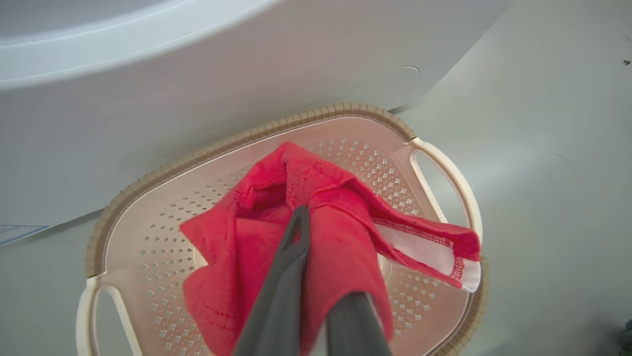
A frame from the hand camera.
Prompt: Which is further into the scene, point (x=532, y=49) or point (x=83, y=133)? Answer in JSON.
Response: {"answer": "point (x=532, y=49)"}

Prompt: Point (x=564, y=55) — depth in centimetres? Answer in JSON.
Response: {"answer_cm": 43.8}

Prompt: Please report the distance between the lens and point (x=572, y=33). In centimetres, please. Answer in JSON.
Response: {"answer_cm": 45.1}

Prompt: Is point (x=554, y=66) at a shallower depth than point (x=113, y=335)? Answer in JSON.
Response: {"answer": false}

